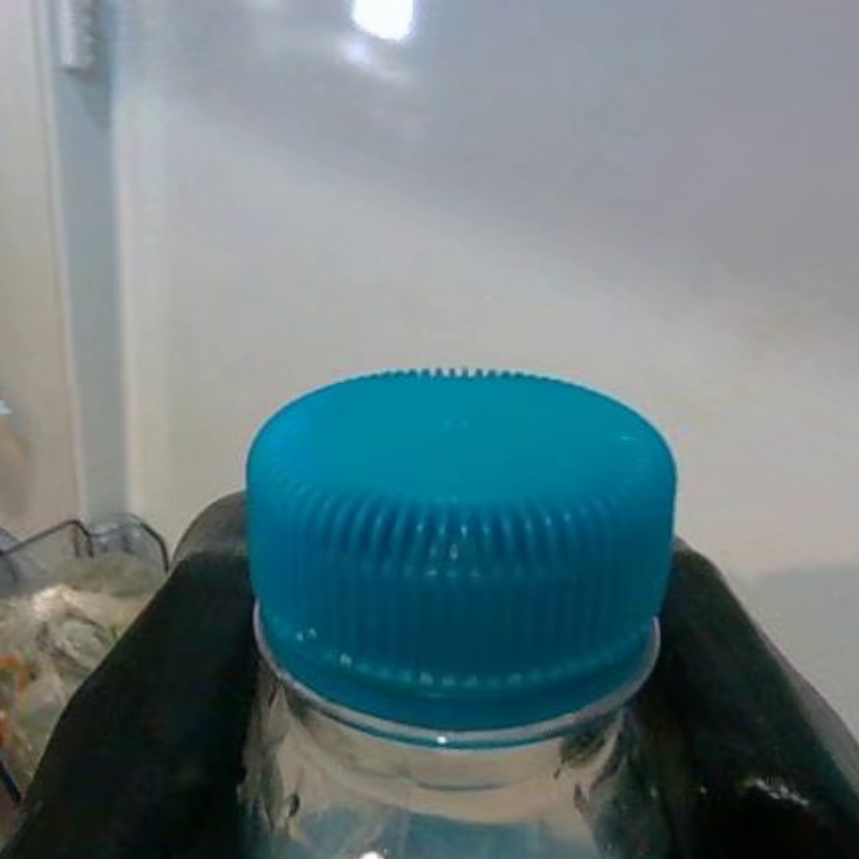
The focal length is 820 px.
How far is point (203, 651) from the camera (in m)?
0.065
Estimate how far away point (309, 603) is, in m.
0.061
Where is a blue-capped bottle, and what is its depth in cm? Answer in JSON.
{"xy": [459, 531], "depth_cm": 5.6}
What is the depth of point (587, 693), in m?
0.061
